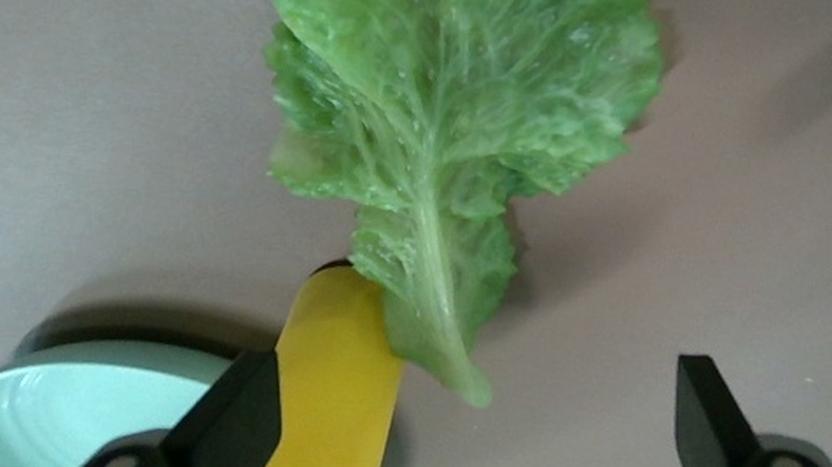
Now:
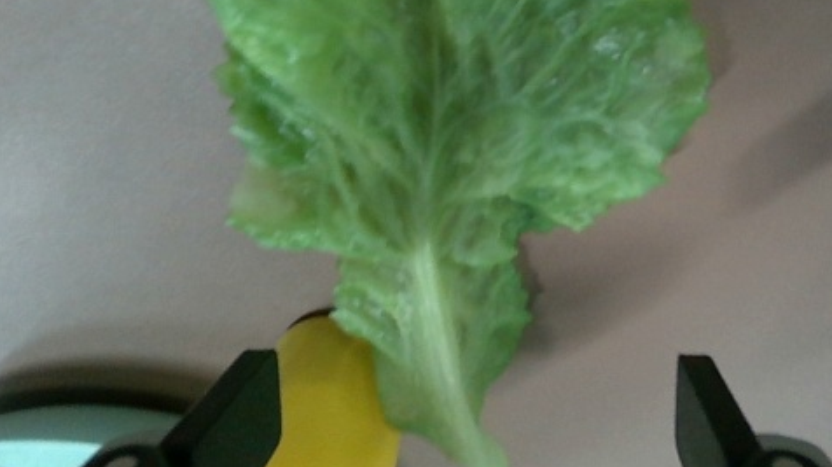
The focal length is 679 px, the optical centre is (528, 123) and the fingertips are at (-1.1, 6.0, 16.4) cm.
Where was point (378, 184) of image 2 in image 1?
[391, 144]
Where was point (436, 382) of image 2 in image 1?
[434, 314]
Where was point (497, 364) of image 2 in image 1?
[486, 308]
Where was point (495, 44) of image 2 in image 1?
[489, 32]
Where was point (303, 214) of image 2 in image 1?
[329, 169]
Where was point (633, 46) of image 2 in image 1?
[602, 37]
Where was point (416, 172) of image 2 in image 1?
[423, 133]
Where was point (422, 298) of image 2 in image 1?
[425, 242]
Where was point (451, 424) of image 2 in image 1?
[446, 351]
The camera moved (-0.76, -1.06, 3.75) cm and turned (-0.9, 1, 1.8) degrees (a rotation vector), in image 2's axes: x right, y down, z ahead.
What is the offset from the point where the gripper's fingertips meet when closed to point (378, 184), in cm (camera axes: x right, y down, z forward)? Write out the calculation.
Same point in image 1: (391, 144)
Lens distortion: small
Without the rotation = (391, 144) rotated by (0.9, -1, -1.8) degrees = (379, 138)
Parallax in y = 138 − 184 = -46 px
Pixels from centre = 138 − 123 = 15 px
Depth = (focal length × move down − pixels from centre × move ahead) ÷ parallax = (679 × (-1.06) − 15 × 3.75) ÷ (-46) = (-719.74 − 56.25) ÷ (-46) = -775.99 ÷ (-46) = 16.9 cm
Right of the camera = (x − centre x) × depth ÷ focal length = (378 − 528) × 16.9 ÷ 679 = -3.7 cm
Down from the camera = (y − centre y) × depth ÷ focal length = (184 − 123) × 16.9 ÷ 679 = 1.5 cm
Offset = (right, down, depth) − fingertips = (-3.7, 1.5, 16.9) − (-1.1, 6.0, 16.4) = (-2.6, -4.5, 0.5) cm
Between the fingers? no
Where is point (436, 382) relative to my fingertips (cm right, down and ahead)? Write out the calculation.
Same point in image 1: (434, 314)
Lens distortion: small
Without the rotation = (434, 314) rotated by (0.9, -1, -1.8) degrees = (428, 306)
Parallax in y = 306 − 382 = -76 px
Pixels from centre = 306 − 123 = 183 px
Depth = (focal length × move down − pixels from centre × move ahead) ÷ parallax = (679 × (-1.06) − 183 × 3.75) ÷ (-76) = (-719.74 − 686.25) ÷ (-76) = -1405.99 ÷ (-76) = 18.5 cm
Right of the camera = (x − centre x) × depth ÷ focal length = (436 − 528) × 18.5 ÷ 679 = -2.5 cm
Down from the camera = (y − centre y) × depth ÷ focal length = (382 − 123) × 18.5 ÷ 679 = 7.1 cm
Offset = (right, down, depth) − fingertips = (-2.5, 7.1, 18.5) − (-1.1, 6.0, 16.4) = (-1.4, 1.1, 2.1) cm
Between the fingers? no
